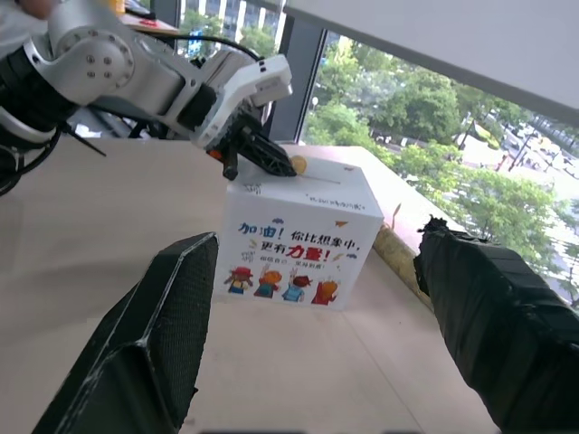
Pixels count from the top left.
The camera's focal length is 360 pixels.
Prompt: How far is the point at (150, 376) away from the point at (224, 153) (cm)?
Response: approx. 32.4 centimetres

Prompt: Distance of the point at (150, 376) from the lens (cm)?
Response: approx. 6.2 centimetres

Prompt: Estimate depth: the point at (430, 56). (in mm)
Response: approx. 760 millimetres

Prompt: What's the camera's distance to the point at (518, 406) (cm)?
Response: approx. 6.5 centimetres

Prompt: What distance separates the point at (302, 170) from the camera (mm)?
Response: approx. 426 millimetres

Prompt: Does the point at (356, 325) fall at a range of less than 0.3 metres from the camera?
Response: no

